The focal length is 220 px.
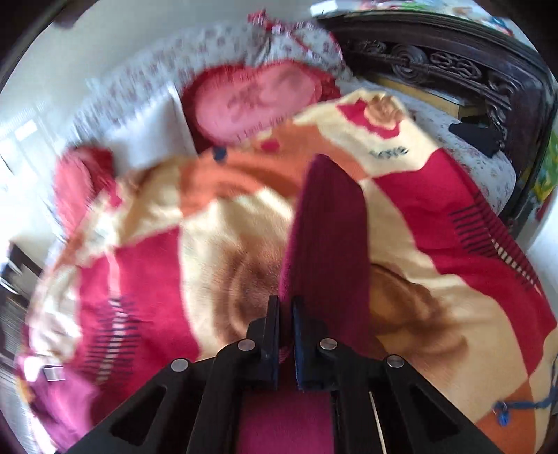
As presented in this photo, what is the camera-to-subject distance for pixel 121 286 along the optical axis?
22.9 centimetres

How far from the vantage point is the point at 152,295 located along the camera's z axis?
0.211 metres

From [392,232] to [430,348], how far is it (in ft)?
0.398

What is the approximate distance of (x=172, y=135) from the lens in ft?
1.571

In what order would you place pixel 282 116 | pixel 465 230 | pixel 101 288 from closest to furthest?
pixel 465 230 < pixel 101 288 < pixel 282 116

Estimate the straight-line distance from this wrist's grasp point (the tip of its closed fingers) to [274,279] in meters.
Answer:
0.068

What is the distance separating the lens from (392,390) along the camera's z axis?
0.049m

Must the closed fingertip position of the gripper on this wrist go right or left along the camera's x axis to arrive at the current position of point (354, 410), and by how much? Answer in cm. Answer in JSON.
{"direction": "right", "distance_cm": 1.9}

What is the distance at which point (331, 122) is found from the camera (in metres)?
0.333

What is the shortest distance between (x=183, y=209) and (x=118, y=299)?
0.524 ft

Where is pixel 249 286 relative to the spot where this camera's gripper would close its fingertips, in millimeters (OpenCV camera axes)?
(-29, 0, 63)

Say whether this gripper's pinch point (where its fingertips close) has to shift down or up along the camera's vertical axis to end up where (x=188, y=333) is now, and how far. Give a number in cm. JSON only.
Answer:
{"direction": "down", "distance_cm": 4.7}

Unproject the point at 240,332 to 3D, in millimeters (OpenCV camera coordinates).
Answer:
(-35, 75, 175)

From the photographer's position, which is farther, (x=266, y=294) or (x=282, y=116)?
(x=282, y=116)

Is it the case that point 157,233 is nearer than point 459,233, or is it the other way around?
point 459,233

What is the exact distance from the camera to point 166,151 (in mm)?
478

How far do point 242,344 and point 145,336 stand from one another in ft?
0.642

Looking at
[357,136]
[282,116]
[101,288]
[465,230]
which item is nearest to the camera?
[465,230]

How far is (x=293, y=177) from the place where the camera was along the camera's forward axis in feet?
0.838

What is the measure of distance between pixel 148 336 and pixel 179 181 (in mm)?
249

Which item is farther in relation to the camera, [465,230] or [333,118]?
[333,118]

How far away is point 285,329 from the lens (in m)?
0.097

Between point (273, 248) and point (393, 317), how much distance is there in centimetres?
13.2

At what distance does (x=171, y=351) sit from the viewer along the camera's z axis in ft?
0.584

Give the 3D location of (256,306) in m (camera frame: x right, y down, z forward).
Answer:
(-0.022, 0.053, 0.184)

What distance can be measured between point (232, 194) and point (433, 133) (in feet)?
1.371

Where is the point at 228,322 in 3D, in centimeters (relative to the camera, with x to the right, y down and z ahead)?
(-4.6, 6.7, 17.9)
